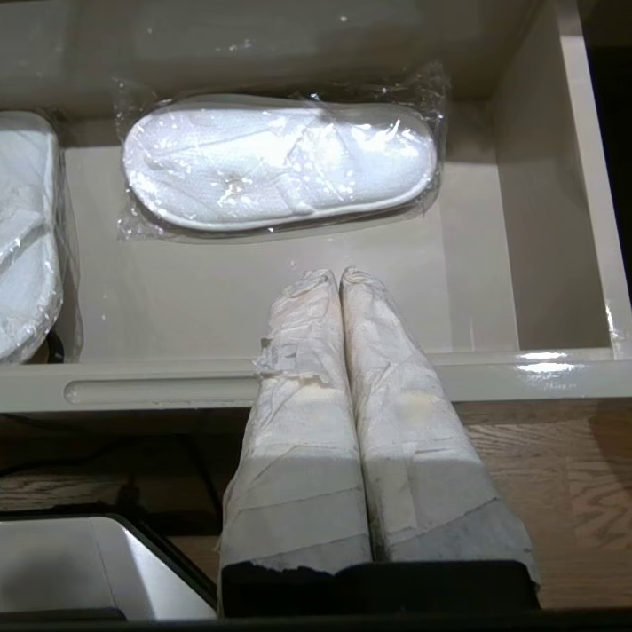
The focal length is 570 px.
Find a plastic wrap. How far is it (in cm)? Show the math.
Position in the image: (256, 162)
Opposite edges: (122, 162), (443, 145)
Size in pixels = √((443 - 122)² + (162 - 145)²) = 321 px
Actual size ≈ 28.8 cm
Distance from the camera = focal length × actual size / size in pixels = 570 × 28.8 / 321 = 51.1 cm
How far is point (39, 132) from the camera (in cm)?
53.3
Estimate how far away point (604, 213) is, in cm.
37.0
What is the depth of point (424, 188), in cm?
50.8
